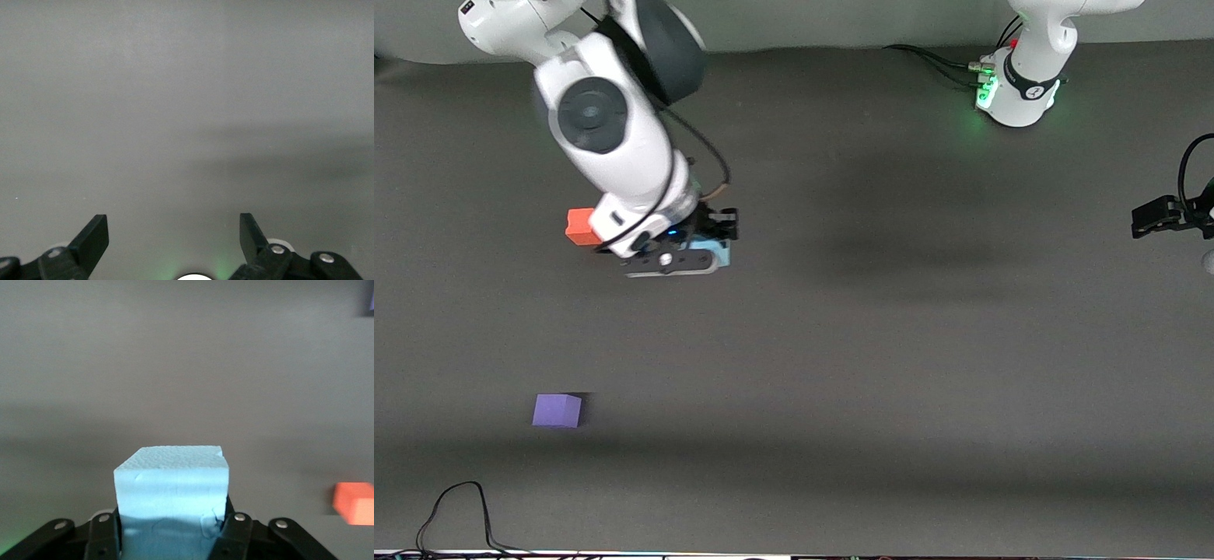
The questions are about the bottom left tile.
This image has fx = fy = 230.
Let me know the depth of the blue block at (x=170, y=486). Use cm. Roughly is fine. About 13 cm
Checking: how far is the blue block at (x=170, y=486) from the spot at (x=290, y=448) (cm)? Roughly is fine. About 42 cm
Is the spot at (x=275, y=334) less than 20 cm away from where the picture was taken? No
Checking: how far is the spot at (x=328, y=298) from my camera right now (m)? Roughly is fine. About 0.41 m
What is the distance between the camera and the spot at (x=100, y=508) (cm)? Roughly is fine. About 55 cm
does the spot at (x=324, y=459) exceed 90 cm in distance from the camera No
